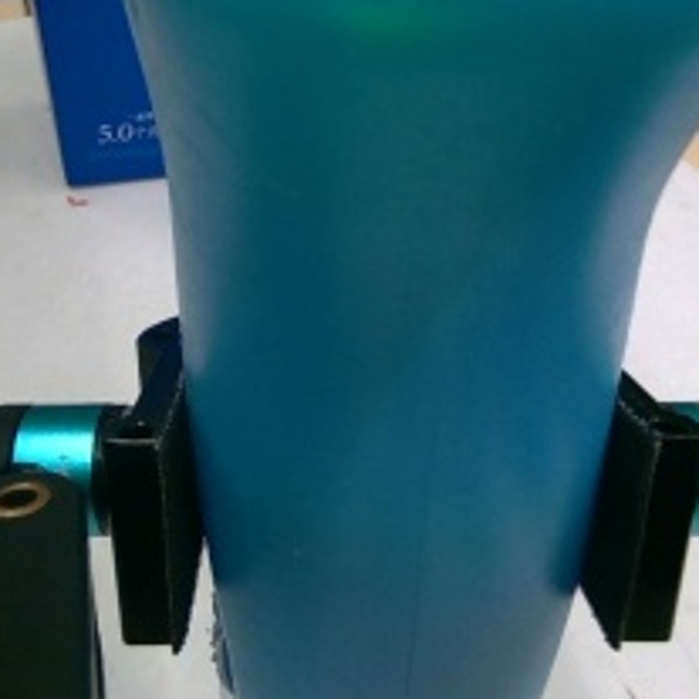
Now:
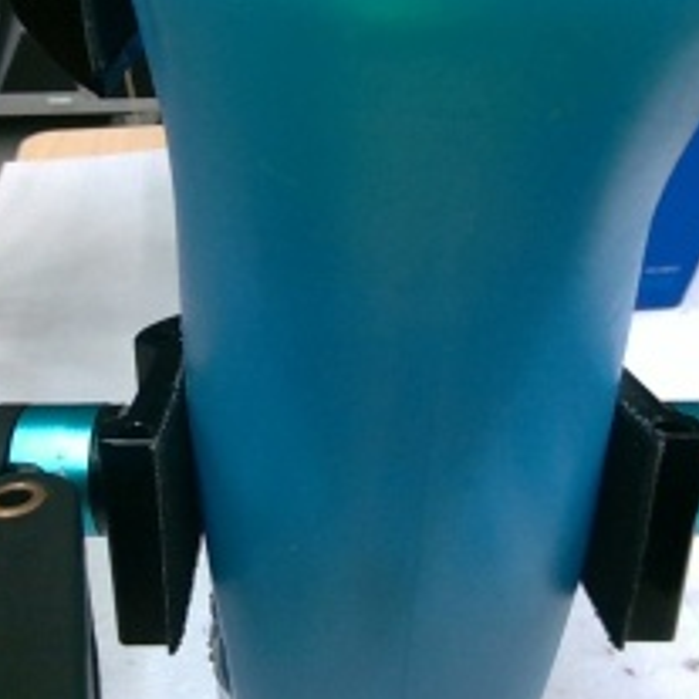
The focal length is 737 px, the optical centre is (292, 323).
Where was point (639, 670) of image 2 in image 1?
hidden
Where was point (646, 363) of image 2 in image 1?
hidden
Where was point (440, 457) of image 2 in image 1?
moved
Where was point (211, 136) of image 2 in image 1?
moved
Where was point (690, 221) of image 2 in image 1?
hidden
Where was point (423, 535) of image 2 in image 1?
moved
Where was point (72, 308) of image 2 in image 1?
out of view
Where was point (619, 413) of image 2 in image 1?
on the gripper
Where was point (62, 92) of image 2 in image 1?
out of view
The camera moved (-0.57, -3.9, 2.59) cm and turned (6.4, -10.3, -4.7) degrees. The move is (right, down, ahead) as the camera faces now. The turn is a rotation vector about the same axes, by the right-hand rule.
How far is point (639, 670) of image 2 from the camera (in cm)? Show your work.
Same point in image 1: hidden, so can't triangulate
Depth ≈ 24.2 cm
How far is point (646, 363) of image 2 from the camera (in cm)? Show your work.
Same point in image 1: hidden, so can't triangulate
Depth ≈ 36.0 cm
